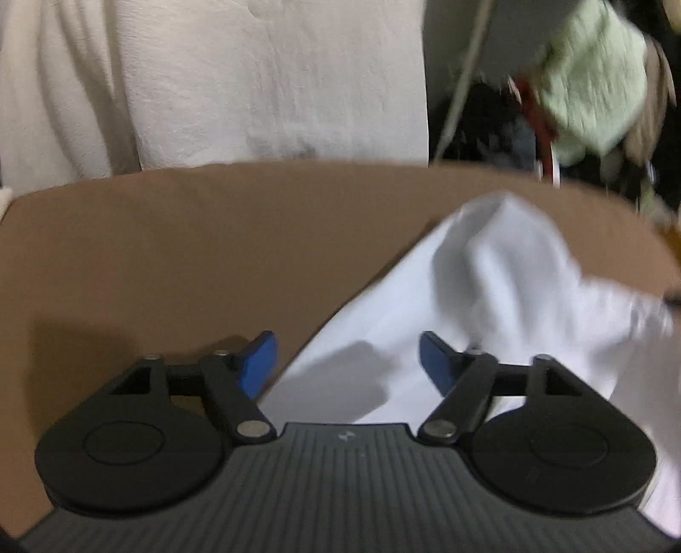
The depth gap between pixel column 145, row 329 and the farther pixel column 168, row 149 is 13.1 centimeters.
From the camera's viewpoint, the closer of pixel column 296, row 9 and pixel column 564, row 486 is pixel column 564, row 486.
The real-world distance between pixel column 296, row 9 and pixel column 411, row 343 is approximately 35.1 centimeters.
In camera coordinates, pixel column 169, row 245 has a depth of 21.2 centimeters.
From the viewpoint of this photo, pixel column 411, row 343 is 18.6 centimeters away.
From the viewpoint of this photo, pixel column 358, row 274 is 22.1 centimeters away.
